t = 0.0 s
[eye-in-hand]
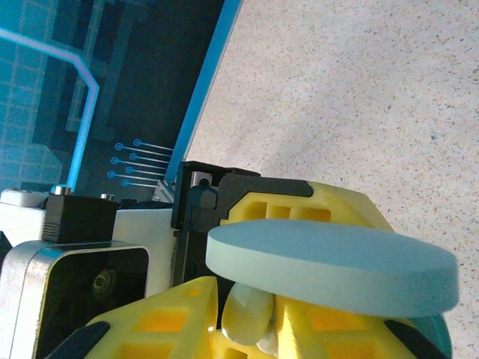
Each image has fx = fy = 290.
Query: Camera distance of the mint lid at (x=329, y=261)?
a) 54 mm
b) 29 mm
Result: a
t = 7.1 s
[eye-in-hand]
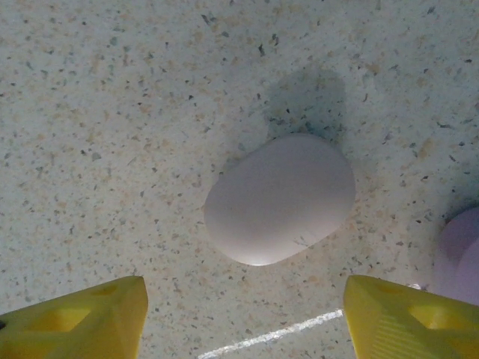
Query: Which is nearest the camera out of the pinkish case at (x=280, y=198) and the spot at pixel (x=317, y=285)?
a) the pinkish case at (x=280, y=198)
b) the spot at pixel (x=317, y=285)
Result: a
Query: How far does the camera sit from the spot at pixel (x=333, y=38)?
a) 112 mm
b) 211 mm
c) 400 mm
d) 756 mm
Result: a
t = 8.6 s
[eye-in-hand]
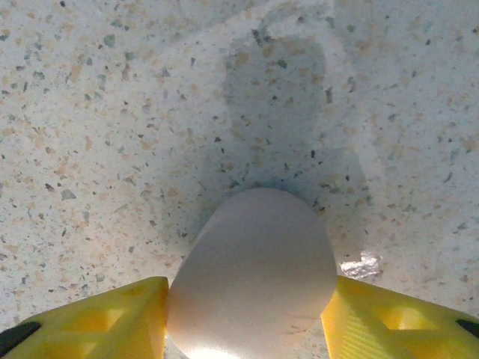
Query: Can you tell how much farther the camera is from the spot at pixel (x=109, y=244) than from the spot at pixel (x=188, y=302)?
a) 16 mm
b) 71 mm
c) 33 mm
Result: c
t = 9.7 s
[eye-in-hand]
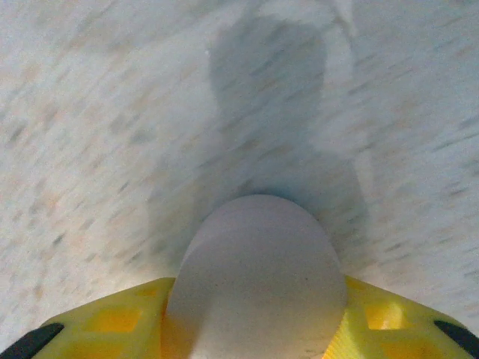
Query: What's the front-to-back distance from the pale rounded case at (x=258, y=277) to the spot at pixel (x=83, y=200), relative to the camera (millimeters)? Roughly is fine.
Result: 24 mm.
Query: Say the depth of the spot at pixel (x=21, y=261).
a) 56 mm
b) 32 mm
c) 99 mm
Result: c
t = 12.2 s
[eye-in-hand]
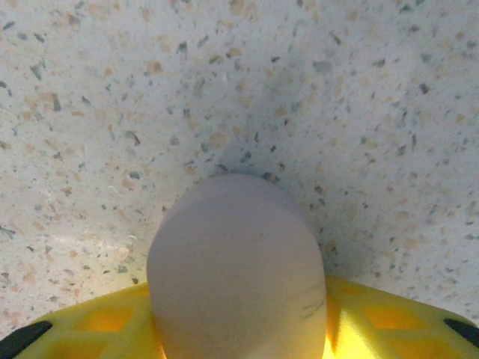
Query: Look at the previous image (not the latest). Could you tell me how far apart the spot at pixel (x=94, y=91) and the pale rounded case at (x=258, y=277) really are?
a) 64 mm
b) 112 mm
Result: a
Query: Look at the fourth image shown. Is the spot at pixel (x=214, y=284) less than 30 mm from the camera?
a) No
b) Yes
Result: a
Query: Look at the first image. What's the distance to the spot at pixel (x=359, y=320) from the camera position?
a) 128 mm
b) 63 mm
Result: b
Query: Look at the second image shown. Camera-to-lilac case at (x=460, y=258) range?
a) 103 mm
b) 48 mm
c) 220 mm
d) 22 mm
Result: a
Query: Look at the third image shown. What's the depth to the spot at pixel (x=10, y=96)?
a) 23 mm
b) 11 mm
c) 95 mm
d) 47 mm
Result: c
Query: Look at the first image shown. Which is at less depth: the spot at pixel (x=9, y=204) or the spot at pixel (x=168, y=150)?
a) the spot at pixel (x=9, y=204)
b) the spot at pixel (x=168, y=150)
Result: a
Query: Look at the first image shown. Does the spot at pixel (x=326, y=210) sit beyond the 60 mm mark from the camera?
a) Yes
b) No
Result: a
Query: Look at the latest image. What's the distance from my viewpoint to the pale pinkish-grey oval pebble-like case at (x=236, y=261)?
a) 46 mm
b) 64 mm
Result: b
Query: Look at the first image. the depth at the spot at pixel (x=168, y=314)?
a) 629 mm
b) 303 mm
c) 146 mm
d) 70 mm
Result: d
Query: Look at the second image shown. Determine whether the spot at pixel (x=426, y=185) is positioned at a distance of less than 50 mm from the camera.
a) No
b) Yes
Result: a
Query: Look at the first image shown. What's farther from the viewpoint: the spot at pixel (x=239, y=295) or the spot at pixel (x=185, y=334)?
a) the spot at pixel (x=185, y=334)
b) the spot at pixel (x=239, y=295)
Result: b
